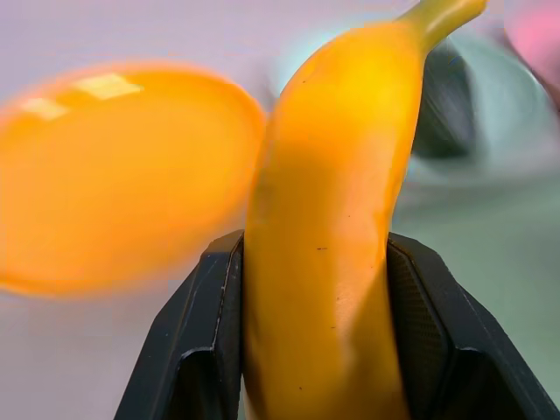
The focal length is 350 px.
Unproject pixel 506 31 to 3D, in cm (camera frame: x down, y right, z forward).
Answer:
(-15.9, 20.0, 30.0)

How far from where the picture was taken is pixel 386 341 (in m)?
0.073

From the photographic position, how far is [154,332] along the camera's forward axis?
63mm

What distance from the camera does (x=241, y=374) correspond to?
0.077 metres

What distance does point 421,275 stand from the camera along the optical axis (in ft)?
0.227

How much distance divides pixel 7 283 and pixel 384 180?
190 millimetres

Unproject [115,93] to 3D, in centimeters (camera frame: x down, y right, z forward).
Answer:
(-9.2, -12.9, 26.7)

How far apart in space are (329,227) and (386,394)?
3.6 centimetres

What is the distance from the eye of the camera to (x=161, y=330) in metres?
0.062

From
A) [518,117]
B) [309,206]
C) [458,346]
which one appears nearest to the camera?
[458,346]

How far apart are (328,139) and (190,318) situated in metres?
0.051

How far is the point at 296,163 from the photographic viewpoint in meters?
0.084

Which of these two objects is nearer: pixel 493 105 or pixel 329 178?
pixel 329 178

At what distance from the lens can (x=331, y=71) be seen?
9.4 cm

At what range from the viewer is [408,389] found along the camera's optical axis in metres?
0.068

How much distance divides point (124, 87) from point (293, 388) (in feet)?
0.891

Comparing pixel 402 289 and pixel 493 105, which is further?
pixel 493 105

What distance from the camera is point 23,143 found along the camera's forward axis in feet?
0.771

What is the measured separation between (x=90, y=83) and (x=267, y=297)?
0.270 meters

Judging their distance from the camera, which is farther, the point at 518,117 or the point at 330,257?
the point at 518,117

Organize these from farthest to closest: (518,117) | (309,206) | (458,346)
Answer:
(518,117) > (309,206) > (458,346)

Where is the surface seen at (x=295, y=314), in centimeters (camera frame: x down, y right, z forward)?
(2.2, 0.3, 7.3)
